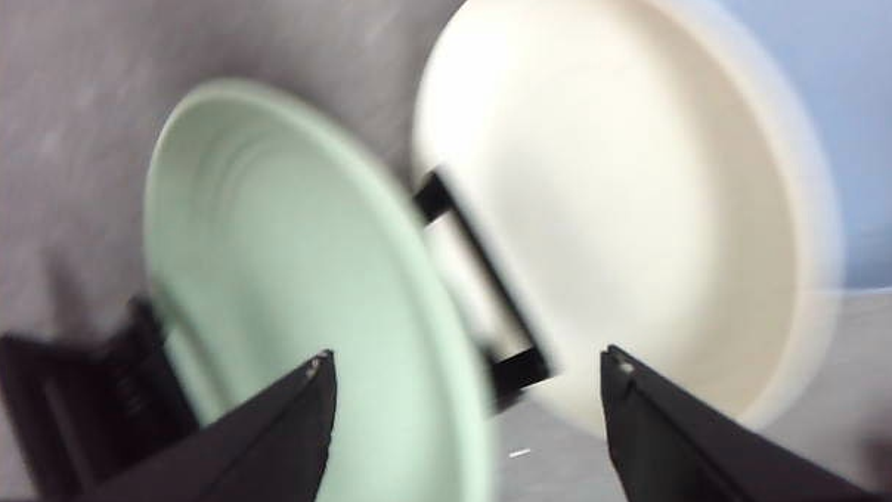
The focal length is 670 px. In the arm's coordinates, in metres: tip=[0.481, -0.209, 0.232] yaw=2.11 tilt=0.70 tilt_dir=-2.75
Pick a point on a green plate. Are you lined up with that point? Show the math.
Green plate: at (304, 325)
Spot straight below the gripper: (446, 398)
Gap right in the picture ≈ -0.051 m
Gap up in the picture ≈ 0.037 m
Picture right, in the arm's axes = (cos(yaw), sin(yaw)) = (cos(2.11), sin(2.11)) = (-0.513, 0.858)
Picture up, in the arm's axes = (-sin(yaw), cos(yaw)) = (-0.858, -0.513)
Move = gap right * picture right + gap up * picture up = -0.051 * (-0.513, 0.858) + 0.037 * (-0.858, -0.513) = (-0.006, -0.063) m
Goal = tip + move = (0.481, -0.209) + (-0.006, -0.063) = (0.475, -0.272) m
Length of the move = sqrt((-0.006)^2 + (-0.063)^2) = 0.063 m
Lined up (within 0.02 m)? 0.063 >= 0.02, so no
